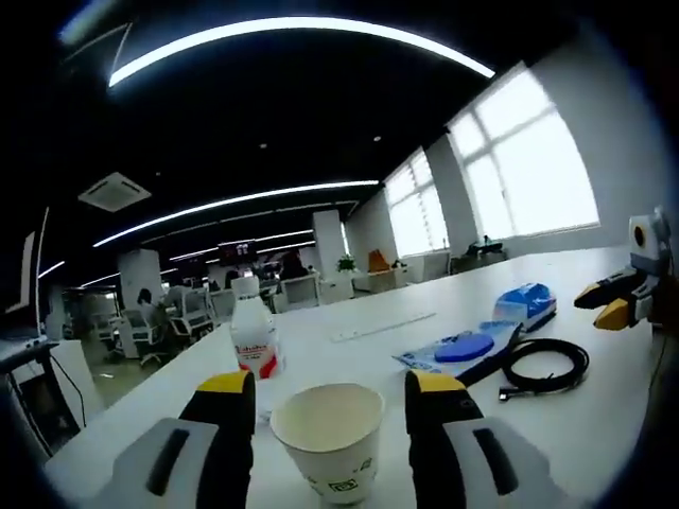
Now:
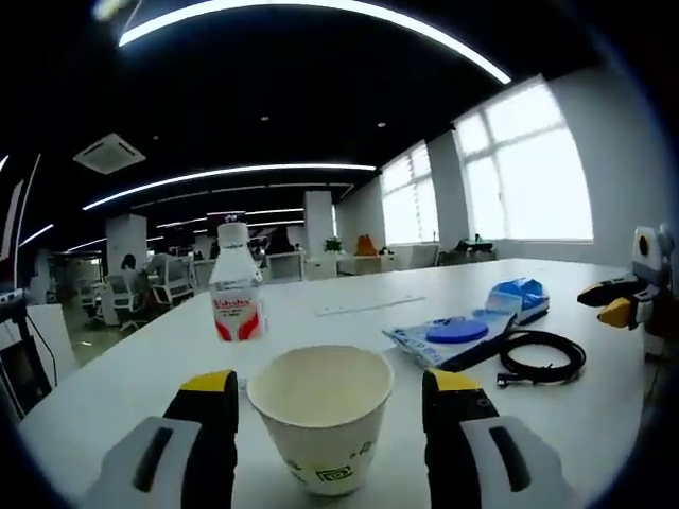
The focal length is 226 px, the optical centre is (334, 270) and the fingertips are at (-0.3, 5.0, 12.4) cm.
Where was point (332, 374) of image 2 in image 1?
[340, 409]
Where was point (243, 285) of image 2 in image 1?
[260, 332]
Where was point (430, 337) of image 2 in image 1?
[437, 358]
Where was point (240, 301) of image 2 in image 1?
[258, 346]
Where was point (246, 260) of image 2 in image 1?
[260, 309]
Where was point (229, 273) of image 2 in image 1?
[246, 321]
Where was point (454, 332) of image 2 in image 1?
[461, 350]
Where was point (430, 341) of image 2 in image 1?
[437, 362]
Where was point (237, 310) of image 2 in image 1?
[257, 354]
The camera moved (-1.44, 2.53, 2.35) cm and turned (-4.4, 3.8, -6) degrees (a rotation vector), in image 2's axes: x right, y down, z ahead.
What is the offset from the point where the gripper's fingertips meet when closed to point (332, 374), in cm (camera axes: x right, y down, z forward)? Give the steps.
In image 1: (340, 409)
Lens distortion: too large to triangulate
Depth ≈ 11.2 cm
Right of the camera ≈ -0.1 cm
Down from the camera ≈ 5.6 cm
From the fingertips = (right, down, depth) - fingertips = (-0.1, 5.6, 11.2) - (-0.3, 5.0, 12.4) = (0.2, 0.6, -1.2) cm
Between the fingers? yes
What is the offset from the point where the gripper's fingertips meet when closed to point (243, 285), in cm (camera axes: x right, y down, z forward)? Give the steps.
In image 1: (260, 332)
Lens distortion: too large to triangulate
Depth ≈ 19.5 cm
Right of the camera ≈ -8.4 cm
Down from the camera ≈ 1.4 cm
From the fingertips = (right, down, depth) - fingertips = (-8.4, 1.4, 19.5) - (-0.3, 5.0, 12.4) = (-8.1, -3.6, 7.1) cm
Between the fingers? no
